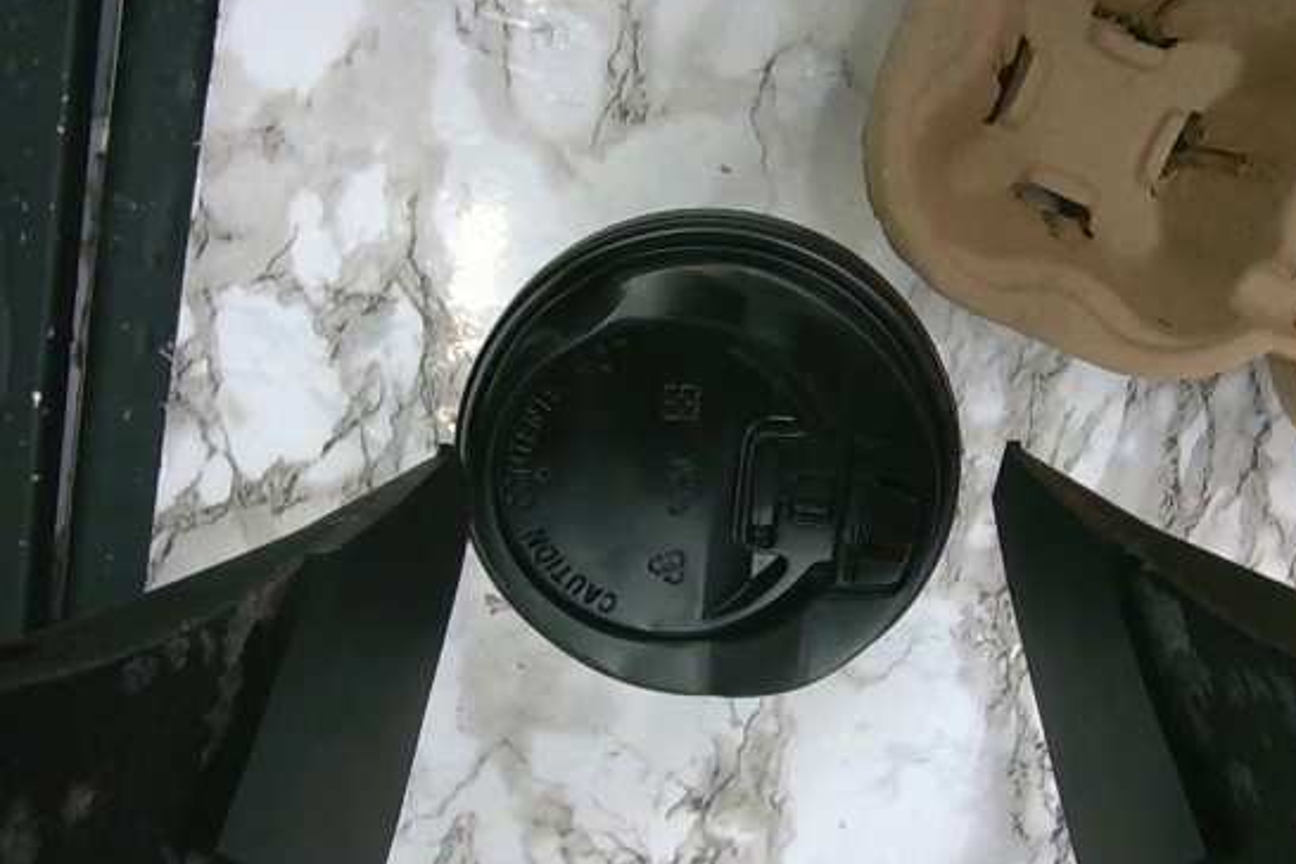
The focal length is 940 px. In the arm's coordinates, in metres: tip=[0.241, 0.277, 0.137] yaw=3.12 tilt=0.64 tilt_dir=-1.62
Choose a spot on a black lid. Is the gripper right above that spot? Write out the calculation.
Black lid: at (708, 435)
Where the gripper would land: (728, 465)
Offset right in the picture: about -0.003 m
Offset up in the picture: about 0.005 m
Picture right, in the arm's axes = (cos(yaw), sin(yaw)) = (cos(3.12), sin(3.12)) = (-1.000, 0.022)
Picture up, in the arm's axes = (-sin(yaw), cos(yaw)) = (-0.022, -1.000)
Move = offset right * picture right + offset up * picture up = -0.003 * (-1.000, 0.022) + 0.005 * (-0.022, -1.000) = (0.003, -0.005) m
New position = tip + move = (0.241, 0.277) + (0.003, -0.005) = (0.244, 0.272) m
Distance to move = sqrt(0.003^2 + (-0.005)^2) = 0.006 m
Lined up (within 0.02 m)? 0.006 < 0.02, so yes
